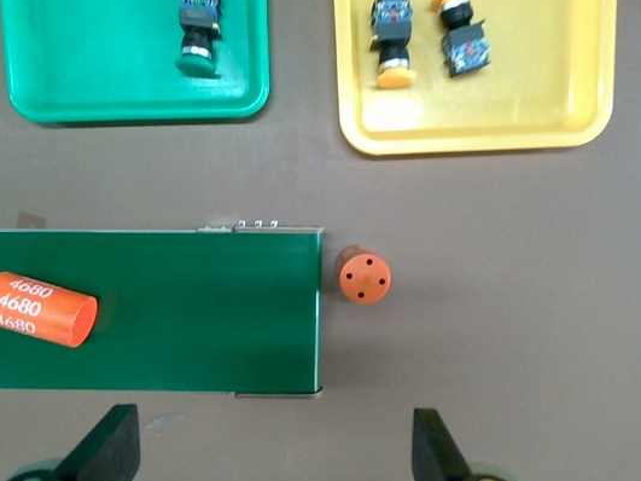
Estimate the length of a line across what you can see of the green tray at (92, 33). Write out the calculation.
Physical size ≈ 25.1 cm
Opposite edges: (4, 39), (267, 39)
Apparent size = 267 - 4 = 263 px
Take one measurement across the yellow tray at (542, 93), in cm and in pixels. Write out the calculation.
Physical size ≈ 26.6 cm
Opposite edges: (337, 56), (613, 56)
Apparent size = 613 - 337 = 276 px
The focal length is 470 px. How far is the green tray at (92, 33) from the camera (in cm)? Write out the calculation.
Depth = focal length × physical size / apparent size = 470 × 25.1 / 263 = 44.9 cm
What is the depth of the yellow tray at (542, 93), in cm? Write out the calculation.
Depth = focal length × physical size / apparent size = 470 × 26.6 / 276 = 45.3 cm
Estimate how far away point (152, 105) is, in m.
0.47
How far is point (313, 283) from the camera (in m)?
0.43
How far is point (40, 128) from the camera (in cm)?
47.5
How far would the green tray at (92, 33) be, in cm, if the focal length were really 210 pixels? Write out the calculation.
Depth = focal length × physical size / apparent size = 210 × 25.1 / 263 = 20.0 cm
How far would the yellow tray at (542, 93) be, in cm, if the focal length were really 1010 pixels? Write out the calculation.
Depth = focal length × physical size / apparent size = 1010 × 26.6 / 276 = 97.3 cm
